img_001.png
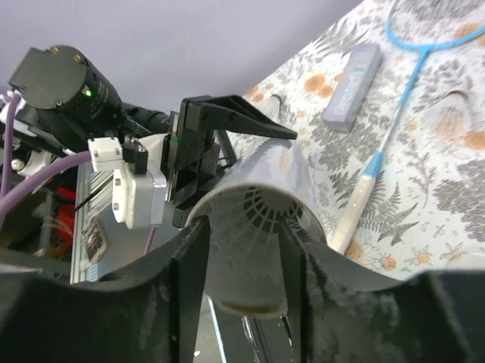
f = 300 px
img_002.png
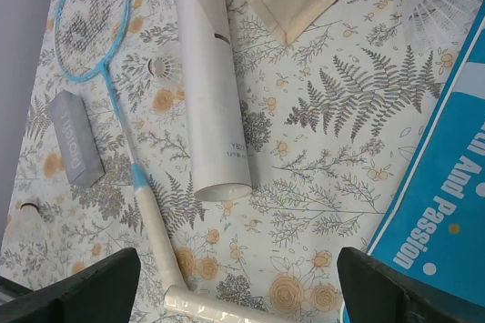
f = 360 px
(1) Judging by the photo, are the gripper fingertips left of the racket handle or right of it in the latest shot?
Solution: Right
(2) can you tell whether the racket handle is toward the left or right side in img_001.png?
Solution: Right
